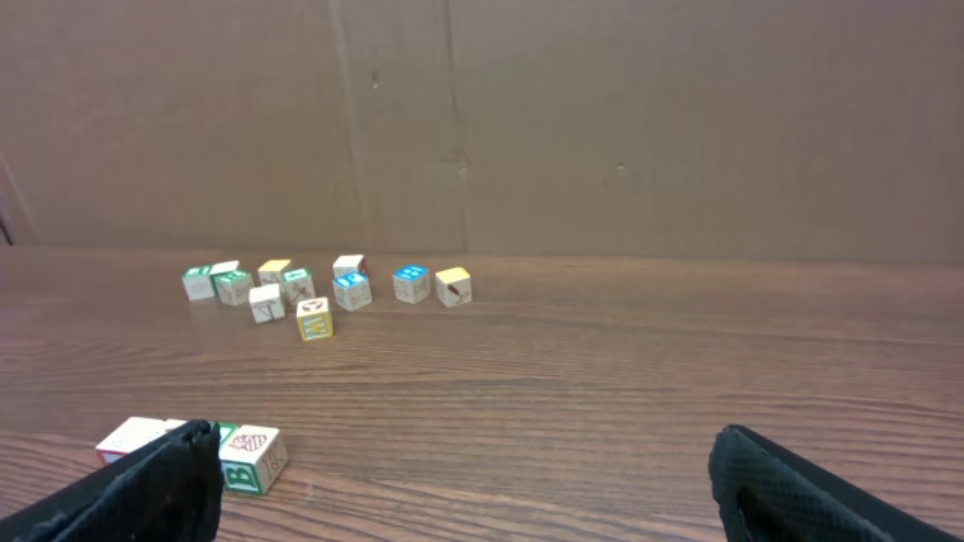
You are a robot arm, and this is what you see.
### Determine the left-right offset of the wooden cube at pixel (317, 328) from the fingertips. In cm, please. Don't use digits.
Left by sixteen centimetres

### Quick one: lateral offset from the jaws to the small cube at pixel (252, 453)? In cm, please. Don't use digits.
Left by fifteen centimetres

### By how much should the gripper move forward to bring its tips level with the wooden cube at pixel (317, 328)? In cm, please. Don't use digits.
Thirty-four centimetres

